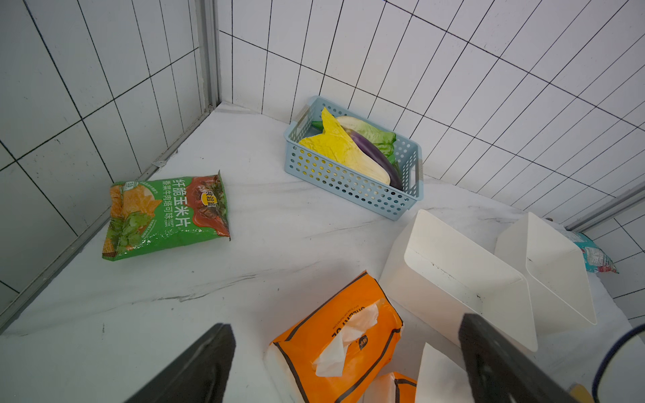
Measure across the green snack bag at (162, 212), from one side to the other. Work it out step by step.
Actual span ≈ 9.8 cm
Edges: (159, 180), (166, 248)
Span in the image = √((166 − 159)² + (248 − 180)²) = 68 px
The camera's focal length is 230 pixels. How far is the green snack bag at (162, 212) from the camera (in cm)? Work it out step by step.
Depth = focal length × actual span / span in the image = 230 × 9.8 / 68 = 33.1 cm
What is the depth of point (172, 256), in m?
0.310
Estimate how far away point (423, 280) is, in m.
0.318
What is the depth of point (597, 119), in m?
0.545
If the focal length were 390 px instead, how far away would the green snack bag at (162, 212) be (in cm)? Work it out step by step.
Depth = focal length × actual span / span in the image = 390 × 9.8 / 68 = 56.2 cm
